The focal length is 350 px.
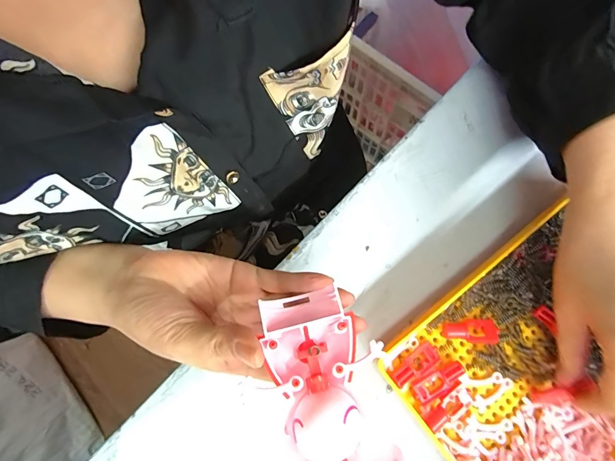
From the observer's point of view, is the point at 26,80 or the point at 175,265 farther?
the point at 175,265

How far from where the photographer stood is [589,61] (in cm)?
18.9

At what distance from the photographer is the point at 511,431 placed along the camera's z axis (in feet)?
0.75

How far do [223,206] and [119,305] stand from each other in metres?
0.11

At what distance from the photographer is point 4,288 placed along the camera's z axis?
0.868 feet

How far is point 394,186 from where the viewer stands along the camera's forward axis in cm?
29.4

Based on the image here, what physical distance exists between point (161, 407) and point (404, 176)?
251mm

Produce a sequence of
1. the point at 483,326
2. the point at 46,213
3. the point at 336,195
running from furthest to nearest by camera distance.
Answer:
1. the point at 336,195
2. the point at 483,326
3. the point at 46,213

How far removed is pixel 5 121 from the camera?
142 mm

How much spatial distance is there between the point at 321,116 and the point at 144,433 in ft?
0.87

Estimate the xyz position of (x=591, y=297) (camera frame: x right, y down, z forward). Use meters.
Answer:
(0.155, 0.036, 0.176)

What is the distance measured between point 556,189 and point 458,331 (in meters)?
0.17

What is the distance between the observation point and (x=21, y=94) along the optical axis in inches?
5.85

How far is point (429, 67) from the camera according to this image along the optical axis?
0.83 m

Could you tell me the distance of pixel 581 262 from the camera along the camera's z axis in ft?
0.60

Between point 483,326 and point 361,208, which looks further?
point 361,208

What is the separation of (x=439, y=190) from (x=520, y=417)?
7.10 inches

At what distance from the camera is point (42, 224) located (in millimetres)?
230

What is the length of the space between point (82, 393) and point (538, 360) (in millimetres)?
1056

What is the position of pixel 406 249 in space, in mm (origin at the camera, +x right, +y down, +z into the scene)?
(82, 15, 279)

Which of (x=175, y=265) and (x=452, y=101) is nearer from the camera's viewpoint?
(x=175, y=265)

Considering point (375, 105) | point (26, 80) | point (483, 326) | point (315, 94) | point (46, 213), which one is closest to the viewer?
point (26, 80)

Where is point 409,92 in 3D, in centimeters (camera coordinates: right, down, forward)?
(22.3, -30.0, 74.2)
